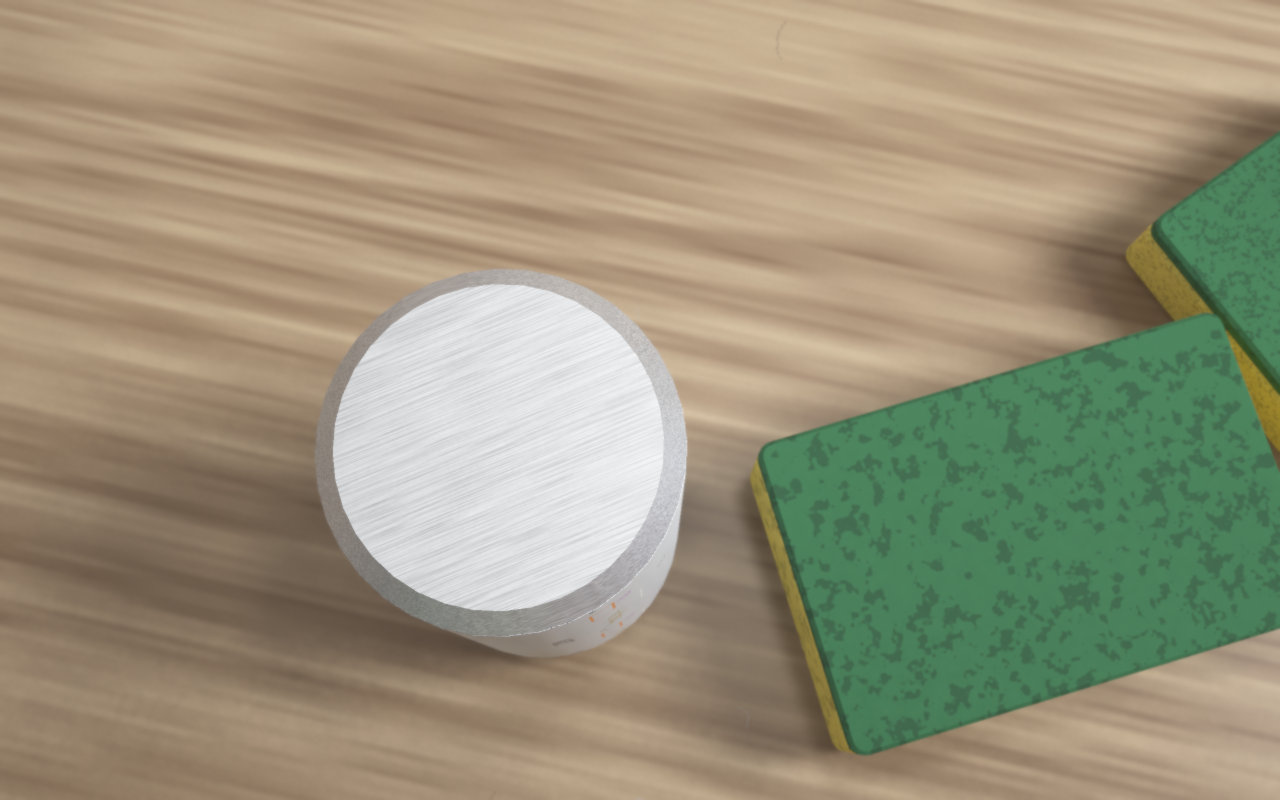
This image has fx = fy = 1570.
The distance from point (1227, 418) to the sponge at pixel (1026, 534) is 54 mm.
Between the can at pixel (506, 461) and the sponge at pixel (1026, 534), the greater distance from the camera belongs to the sponge.
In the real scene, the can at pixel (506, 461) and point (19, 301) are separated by 195 mm, point to point.
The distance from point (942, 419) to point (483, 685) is 129 mm.
